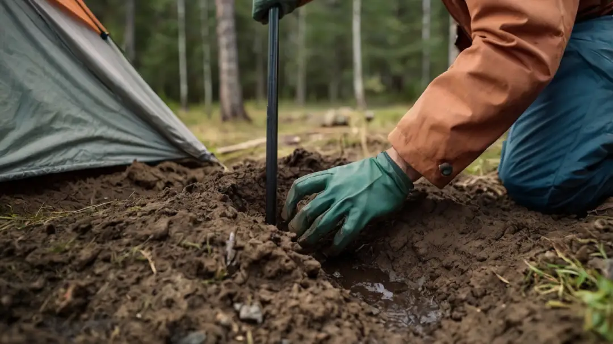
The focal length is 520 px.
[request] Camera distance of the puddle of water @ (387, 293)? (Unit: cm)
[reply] ~73.4 centimetres
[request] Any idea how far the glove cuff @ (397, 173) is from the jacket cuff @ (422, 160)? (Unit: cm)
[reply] ~4.5 centimetres
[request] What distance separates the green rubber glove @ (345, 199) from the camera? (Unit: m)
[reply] ~0.761 metres
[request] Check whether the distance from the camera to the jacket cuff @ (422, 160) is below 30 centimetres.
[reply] Nope
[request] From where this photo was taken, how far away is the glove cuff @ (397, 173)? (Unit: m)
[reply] ~0.779 metres
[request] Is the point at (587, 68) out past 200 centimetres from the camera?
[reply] Nope
